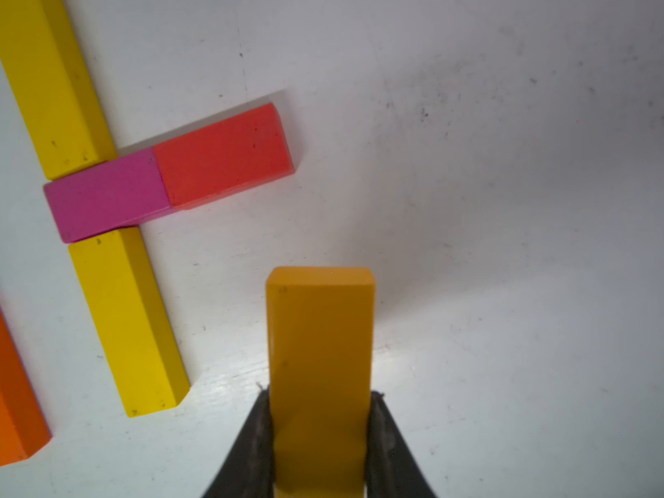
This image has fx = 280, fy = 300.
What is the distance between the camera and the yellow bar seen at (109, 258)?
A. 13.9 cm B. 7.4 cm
A. 13.9 cm
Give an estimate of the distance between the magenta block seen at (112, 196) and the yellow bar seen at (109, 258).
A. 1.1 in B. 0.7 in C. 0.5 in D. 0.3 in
A. 1.1 in
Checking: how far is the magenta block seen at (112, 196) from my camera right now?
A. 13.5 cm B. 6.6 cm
A. 13.5 cm
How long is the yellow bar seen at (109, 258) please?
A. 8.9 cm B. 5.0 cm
A. 8.9 cm
